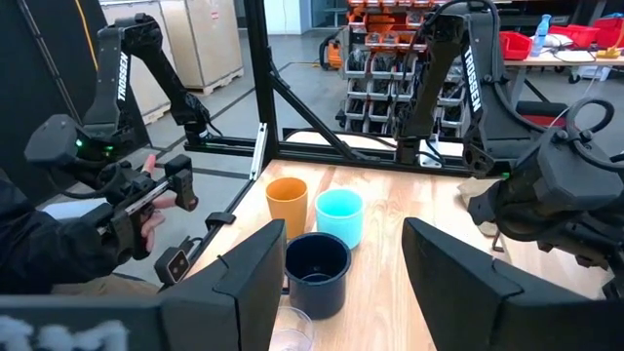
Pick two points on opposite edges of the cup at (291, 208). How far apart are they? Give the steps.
Physical span ≈ 6.6 cm
Edge pixels: (269, 208), (306, 208)
Apparent span = 306 - 269 = 37 px
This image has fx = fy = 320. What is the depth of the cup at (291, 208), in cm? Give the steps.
Depth = focal length × physical span / apparent span = 320 × 6.6 / 37 = 57.1 cm
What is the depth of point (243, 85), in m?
4.343
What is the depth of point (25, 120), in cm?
188.3
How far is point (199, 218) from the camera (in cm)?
201.7
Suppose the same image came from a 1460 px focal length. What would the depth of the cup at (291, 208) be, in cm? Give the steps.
Depth = focal length × physical span / apparent span = 1460 × 6.6 / 37 = 260.4 cm
